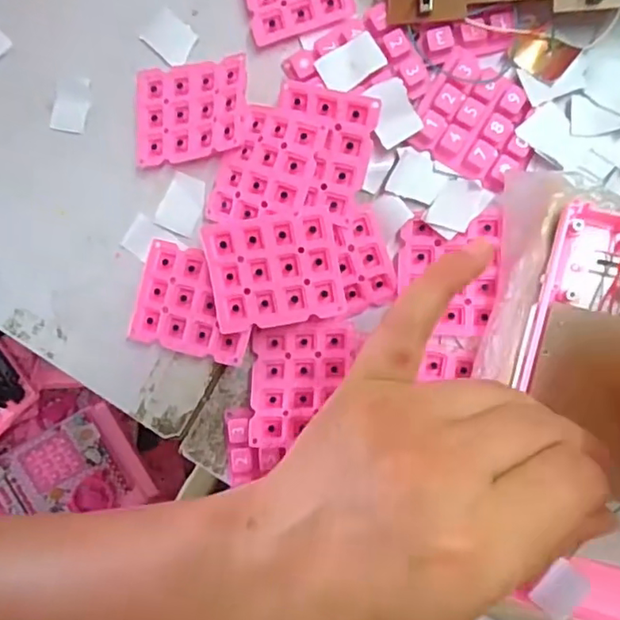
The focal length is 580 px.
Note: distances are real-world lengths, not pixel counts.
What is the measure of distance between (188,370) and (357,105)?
0.493 feet

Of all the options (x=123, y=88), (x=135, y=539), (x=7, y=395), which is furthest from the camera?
(x=7, y=395)

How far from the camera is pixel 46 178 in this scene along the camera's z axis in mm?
314

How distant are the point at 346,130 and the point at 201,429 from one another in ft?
0.54

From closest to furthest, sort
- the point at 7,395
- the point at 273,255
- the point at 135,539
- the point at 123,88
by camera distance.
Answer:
the point at 135,539
the point at 273,255
the point at 123,88
the point at 7,395

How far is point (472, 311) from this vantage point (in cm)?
27.1

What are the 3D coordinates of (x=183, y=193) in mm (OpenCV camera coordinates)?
(-64, -59, 296)

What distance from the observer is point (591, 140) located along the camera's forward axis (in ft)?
0.89

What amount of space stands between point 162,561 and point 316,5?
10.04 inches

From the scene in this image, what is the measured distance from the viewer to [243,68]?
0.28 meters

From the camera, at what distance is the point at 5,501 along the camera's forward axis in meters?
0.68

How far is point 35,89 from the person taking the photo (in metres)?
0.31

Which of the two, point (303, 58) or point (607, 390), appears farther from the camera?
point (303, 58)

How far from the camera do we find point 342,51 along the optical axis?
0.906 ft

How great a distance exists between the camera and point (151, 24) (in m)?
0.30

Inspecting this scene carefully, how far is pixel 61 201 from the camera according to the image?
1.028 ft

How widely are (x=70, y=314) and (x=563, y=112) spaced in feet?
0.87

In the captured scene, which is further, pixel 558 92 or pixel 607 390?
pixel 558 92

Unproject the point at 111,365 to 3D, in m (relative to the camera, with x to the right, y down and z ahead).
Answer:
(-0.102, 0.028, 0.299)

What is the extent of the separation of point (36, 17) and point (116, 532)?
0.891ft

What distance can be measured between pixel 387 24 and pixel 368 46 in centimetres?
1.4

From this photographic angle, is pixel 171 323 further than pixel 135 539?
Yes

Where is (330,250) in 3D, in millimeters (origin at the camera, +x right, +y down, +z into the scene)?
(9, -27, 269)
